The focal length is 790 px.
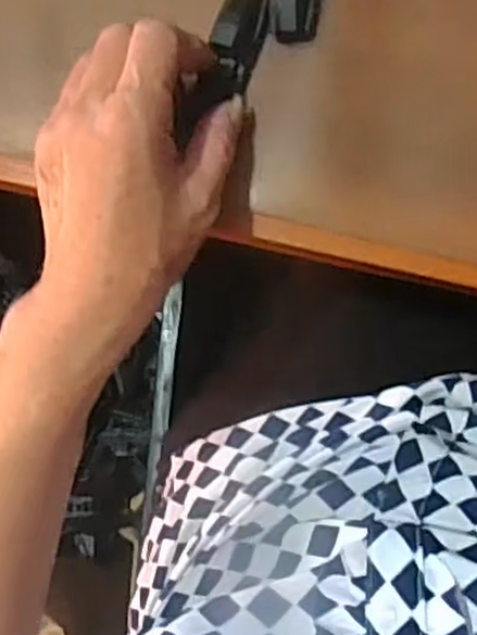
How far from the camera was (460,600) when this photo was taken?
0.291 meters

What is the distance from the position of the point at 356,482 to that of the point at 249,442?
9.1 centimetres

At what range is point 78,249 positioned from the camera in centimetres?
31.9

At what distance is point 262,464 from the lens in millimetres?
427

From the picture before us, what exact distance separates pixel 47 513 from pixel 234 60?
222 millimetres

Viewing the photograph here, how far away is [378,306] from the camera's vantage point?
469 mm

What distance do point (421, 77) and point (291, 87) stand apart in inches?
2.30

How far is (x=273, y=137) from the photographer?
37.2 centimetres

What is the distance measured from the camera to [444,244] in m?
0.360

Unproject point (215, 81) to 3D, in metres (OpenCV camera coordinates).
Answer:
(-0.011, -0.107, 0.369)

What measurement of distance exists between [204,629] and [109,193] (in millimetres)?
177

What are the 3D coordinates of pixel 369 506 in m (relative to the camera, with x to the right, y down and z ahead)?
(0.061, 0.088, 0.358)

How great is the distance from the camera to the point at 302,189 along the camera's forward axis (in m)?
0.367

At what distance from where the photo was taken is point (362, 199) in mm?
364

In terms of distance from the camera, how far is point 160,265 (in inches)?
12.68

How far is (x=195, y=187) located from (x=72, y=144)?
5.3 cm

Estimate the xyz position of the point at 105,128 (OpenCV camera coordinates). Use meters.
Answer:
(-0.051, -0.072, 0.308)
